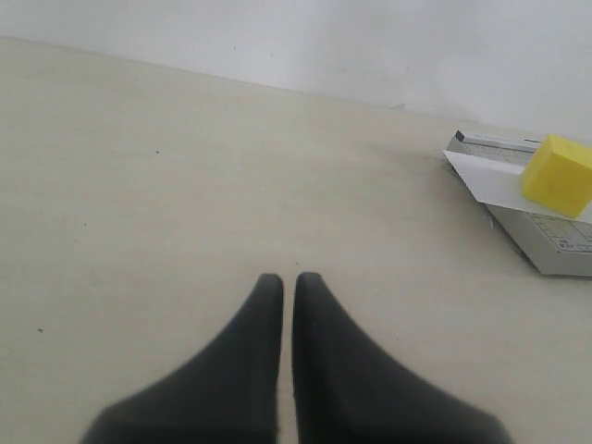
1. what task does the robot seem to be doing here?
picking or placing a block
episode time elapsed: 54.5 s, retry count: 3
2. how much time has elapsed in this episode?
54.5 s have elapsed in this episode.
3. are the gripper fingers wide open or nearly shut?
The gripper fingers are nearly shut, with just a narrow gap between them.
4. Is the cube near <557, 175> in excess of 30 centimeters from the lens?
yes
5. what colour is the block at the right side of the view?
yellow
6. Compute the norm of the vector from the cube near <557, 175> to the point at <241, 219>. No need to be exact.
34 centimeters
